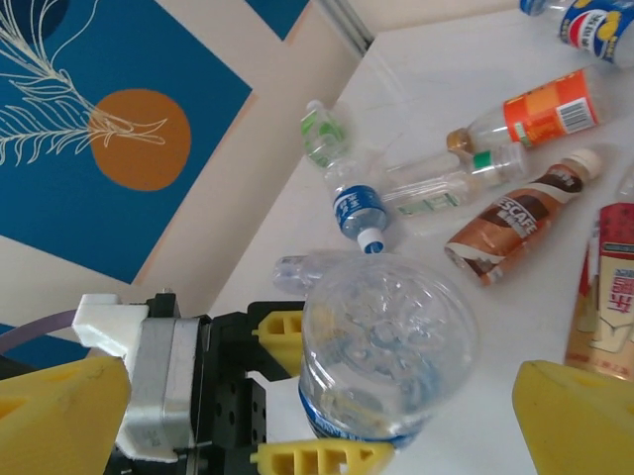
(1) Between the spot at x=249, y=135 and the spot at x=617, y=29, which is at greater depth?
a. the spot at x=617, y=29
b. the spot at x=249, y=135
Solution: b.
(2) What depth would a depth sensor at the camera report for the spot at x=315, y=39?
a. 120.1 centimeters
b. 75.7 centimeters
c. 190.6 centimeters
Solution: b.
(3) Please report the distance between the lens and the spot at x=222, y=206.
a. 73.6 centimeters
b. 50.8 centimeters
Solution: a.
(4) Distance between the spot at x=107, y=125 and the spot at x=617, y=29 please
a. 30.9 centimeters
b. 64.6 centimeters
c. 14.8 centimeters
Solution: b.
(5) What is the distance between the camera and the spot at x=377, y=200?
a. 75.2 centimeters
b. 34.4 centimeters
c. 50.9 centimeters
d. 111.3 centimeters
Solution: c.
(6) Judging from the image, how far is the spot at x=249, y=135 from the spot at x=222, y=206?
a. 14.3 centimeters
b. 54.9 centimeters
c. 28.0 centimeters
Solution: a.
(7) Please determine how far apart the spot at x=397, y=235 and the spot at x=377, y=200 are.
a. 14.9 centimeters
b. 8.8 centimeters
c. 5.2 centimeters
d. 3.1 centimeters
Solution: c.
